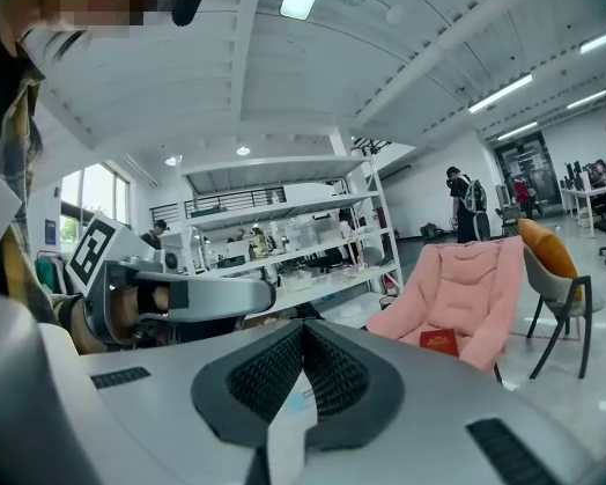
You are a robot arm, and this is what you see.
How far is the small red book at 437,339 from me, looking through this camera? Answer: 25.6 inches.
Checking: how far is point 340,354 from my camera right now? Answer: 3.1 inches.
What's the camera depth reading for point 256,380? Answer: 2.8 inches.
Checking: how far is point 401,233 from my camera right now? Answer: 212.5 inches.
